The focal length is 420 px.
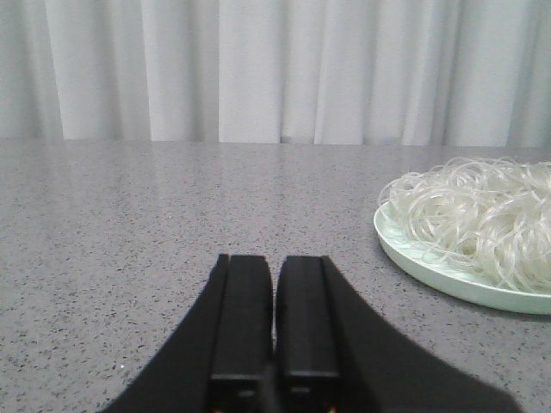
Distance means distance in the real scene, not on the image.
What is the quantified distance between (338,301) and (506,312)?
234 mm

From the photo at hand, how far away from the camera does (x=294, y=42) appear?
0.68 metres

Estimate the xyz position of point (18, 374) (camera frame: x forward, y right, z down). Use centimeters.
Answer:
(22.1, -13.4, 9.8)

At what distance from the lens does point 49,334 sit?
0.825 feet

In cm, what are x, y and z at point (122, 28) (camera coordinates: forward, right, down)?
(67.8, -24.5, -25.3)

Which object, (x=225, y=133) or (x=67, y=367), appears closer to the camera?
(x=67, y=367)

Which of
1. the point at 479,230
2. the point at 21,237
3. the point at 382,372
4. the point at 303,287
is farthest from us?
the point at 21,237

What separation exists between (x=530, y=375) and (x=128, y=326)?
226 mm

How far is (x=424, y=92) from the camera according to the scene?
26.72 inches

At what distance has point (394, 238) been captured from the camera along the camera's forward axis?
0.35 metres

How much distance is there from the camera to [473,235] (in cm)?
30.0

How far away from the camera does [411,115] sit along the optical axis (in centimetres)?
69.1

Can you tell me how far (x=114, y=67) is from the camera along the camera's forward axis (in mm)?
707

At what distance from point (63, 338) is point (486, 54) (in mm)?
680

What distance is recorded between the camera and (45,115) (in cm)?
74.0

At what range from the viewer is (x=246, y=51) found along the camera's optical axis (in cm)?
66.5

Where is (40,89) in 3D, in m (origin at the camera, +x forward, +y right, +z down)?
(0.723, -0.401, -0.167)

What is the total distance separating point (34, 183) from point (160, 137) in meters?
0.24

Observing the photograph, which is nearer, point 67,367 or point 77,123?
point 67,367

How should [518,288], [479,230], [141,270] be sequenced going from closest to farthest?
[518,288] < [479,230] < [141,270]

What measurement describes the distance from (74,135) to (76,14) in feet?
0.64

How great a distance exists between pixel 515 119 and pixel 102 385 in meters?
0.72
